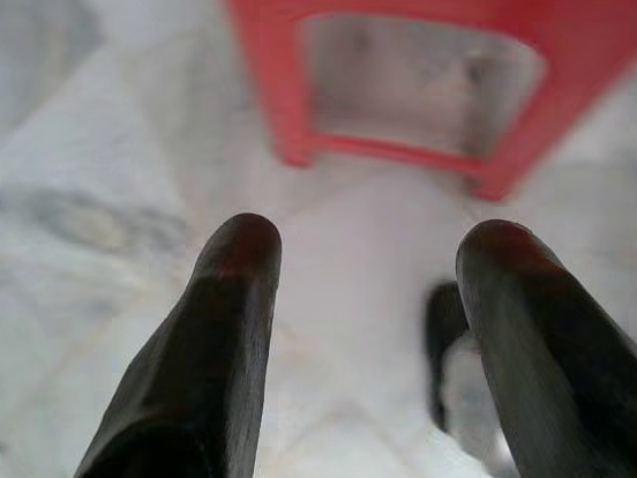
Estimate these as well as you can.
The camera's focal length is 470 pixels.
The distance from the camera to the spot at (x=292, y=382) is 65.1 centimeters.
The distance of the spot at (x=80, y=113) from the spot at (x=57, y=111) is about 4.9 centimeters.
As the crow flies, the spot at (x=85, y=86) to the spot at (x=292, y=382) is 59.2 centimeters.
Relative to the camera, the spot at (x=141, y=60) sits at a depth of 77.1 centimeters.
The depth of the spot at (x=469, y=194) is 64.3 centimeters.
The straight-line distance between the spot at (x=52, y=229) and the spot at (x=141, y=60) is 30.5 centimeters.
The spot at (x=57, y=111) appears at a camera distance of 78.5 centimeters.
